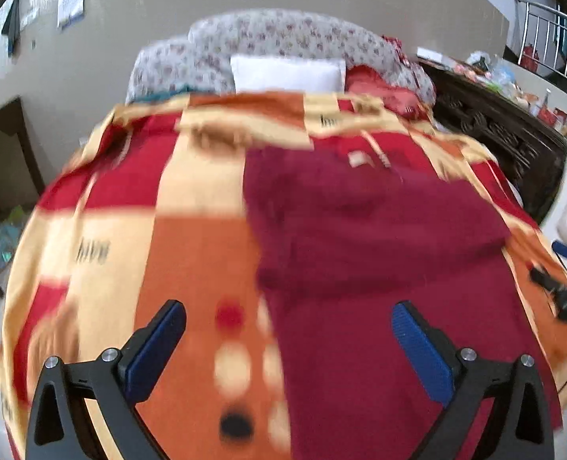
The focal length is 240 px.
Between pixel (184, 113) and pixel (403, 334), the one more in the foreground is pixel (403, 334).
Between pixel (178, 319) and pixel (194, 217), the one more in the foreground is pixel (178, 319).
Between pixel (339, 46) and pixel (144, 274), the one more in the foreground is pixel (144, 274).
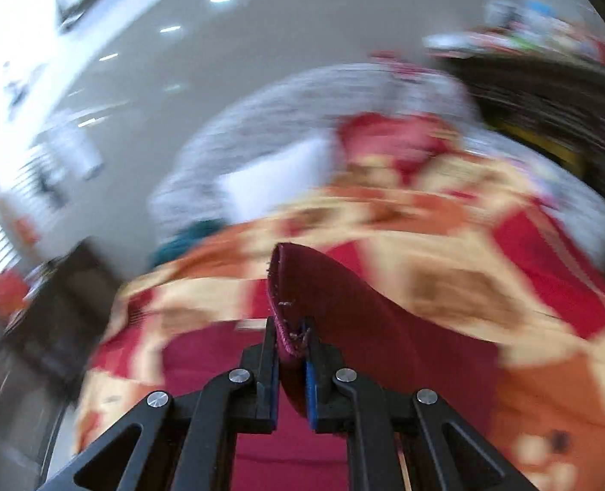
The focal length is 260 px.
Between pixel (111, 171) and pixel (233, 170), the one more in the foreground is pixel (233, 170).
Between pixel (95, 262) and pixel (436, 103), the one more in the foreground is pixel (436, 103).
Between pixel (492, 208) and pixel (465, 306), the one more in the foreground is pixel (465, 306).
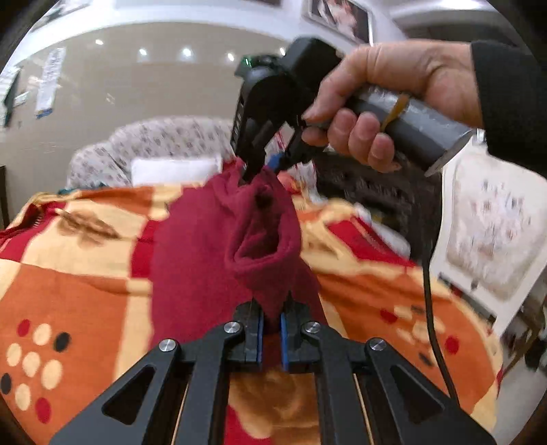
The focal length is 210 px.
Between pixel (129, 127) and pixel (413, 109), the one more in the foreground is pixel (413, 109).
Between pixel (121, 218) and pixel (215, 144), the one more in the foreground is pixel (121, 218).
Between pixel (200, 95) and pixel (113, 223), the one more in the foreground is pixel (113, 223).
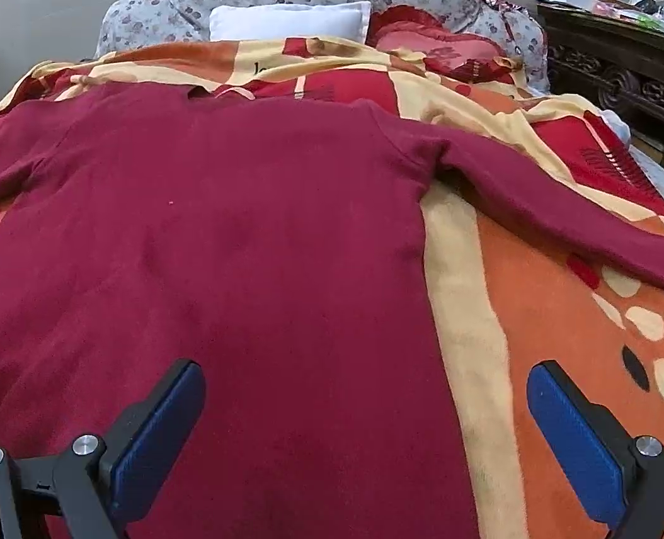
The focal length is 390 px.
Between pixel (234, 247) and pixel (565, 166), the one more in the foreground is pixel (234, 247).
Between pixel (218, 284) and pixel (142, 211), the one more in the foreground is pixel (218, 284).
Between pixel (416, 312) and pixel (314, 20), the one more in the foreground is pixel (416, 312).
